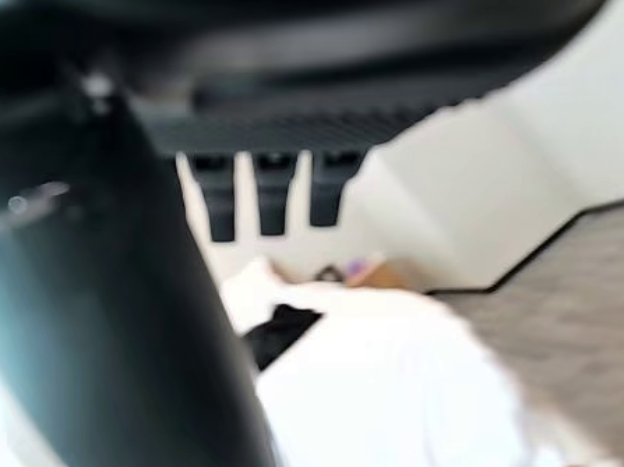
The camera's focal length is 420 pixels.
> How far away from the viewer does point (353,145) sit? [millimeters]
83 millimeters
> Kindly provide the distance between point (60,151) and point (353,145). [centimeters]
5.1 centimeters
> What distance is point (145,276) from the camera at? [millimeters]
62 millimeters
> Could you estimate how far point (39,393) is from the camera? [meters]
0.060 meters
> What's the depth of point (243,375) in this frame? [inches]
3.1 inches
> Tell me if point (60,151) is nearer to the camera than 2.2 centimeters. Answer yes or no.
No
